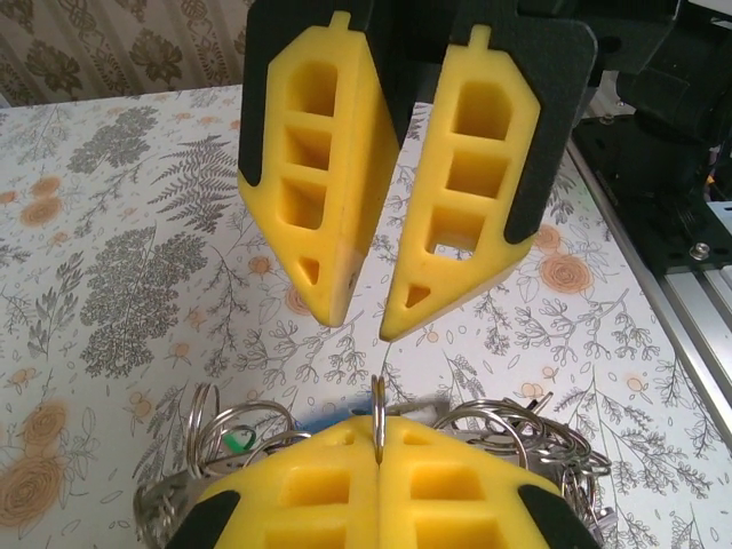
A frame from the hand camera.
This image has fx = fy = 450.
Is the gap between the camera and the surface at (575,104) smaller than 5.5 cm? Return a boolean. false
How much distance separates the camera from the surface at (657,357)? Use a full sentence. The photo places the surface at (657,357) at a depth of 30.2 cm.
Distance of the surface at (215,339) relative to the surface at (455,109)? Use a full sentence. The Euclidean distance from the surface at (455,109) to the surface at (215,339) measures 29.6 cm.
